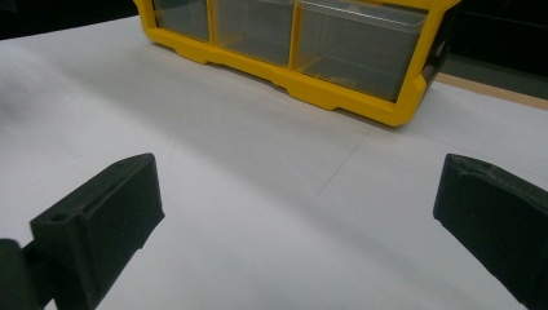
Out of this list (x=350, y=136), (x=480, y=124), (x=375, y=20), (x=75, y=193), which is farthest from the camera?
(x=480, y=124)

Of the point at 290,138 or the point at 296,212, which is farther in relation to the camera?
the point at 290,138

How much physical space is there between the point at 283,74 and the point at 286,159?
0.12m

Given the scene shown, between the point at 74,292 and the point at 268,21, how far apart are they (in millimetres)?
297

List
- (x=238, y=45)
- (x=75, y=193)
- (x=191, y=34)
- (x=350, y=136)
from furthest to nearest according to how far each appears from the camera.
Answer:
(x=191, y=34), (x=238, y=45), (x=350, y=136), (x=75, y=193)

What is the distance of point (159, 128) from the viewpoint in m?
0.26

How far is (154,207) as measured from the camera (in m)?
0.09

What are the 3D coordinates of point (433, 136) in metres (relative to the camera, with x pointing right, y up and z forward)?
(0.156, 0.019, 0.271)

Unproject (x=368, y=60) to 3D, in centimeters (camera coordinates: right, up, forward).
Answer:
(8.9, 8.9, 25.8)

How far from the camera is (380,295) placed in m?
0.15

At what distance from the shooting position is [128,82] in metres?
0.33

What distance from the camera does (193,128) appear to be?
0.26m

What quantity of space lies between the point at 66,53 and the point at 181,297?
0.40m

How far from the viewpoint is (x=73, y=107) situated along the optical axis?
0.28 m

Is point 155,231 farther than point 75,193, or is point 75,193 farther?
point 155,231

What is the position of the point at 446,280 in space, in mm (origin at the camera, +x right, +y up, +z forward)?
(98, -71, 157)

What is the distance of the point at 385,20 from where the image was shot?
0.22m

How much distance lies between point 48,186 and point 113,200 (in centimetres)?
17.7

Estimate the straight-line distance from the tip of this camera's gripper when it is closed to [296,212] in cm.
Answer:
8.5

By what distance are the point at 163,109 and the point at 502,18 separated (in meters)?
1.52

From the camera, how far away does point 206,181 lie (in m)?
0.21

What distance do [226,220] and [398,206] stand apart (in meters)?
0.12

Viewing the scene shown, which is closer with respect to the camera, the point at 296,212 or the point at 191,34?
the point at 296,212

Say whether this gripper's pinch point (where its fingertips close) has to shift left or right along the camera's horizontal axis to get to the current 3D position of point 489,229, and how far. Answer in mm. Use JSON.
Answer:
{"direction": "right", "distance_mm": 47}

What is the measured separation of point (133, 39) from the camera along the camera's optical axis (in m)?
0.44

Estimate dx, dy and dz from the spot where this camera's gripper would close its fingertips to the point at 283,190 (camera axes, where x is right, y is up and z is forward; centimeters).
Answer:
(-0.1, -1.7, 9.4)

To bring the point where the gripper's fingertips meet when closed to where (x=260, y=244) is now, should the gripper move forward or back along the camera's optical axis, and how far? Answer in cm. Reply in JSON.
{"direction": "forward", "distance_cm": 5.8}
